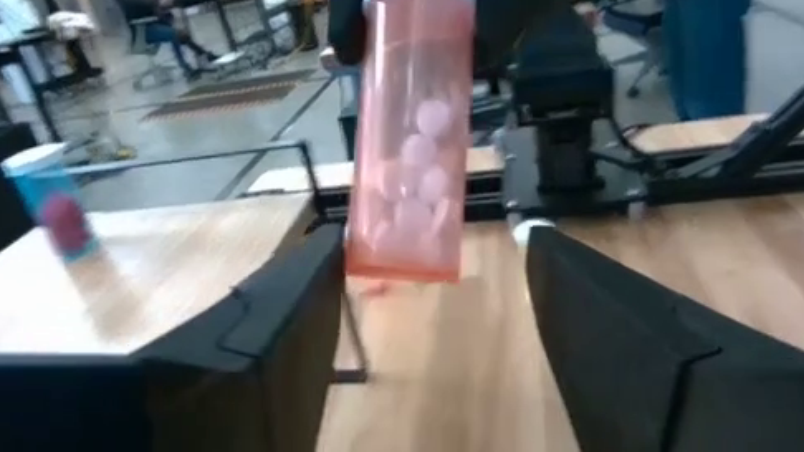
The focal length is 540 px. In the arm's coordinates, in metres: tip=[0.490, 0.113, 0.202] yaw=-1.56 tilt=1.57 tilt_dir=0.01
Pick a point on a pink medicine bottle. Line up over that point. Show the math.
Pink medicine bottle: at (402, 171)
Where the gripper would land: (446, 251)
Gap right in the image: about -0.005 m
Gap up in the image: about 0.001 m
Image right, in the arm's axes = (cos(yaw), sin(yaw)) = (cos(-1.56), sin(-1.56)) = (0.011, -1.000)
Image up, in the arm's axes = (-sin(yaw), cos(yaw)) = (1.000, 0.011)
Move = gap right * image right + gap up * image up = -0.005 * (0.011, -1.000) + 0.001 * (1.000, 0.011) = (0.001, 0.005) m
Target = tip + move = (0.490, 0.113) + (0.001, 0.005) = (0.491, 0.118) m
Length of the move = sqrt(0.001^2 + 0.005^2) = 0.005 m
Lined up already (within 0.02 m)? 0.005 < 0.02, so yes
